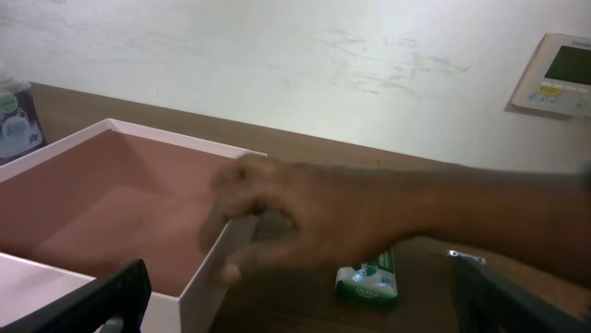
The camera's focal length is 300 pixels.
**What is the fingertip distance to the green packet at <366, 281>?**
214 millimeters.

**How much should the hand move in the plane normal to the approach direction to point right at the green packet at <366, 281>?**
68 millimeters to the right, 146 millimeters down.

